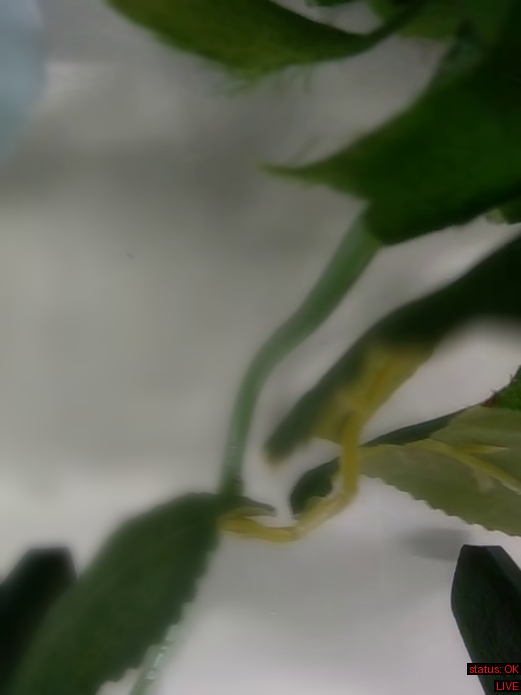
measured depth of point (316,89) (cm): 7.0
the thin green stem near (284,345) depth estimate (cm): 9.0
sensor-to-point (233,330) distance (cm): 9.0
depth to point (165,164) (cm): 7.9
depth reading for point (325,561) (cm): 11.4
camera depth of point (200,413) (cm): 10.0
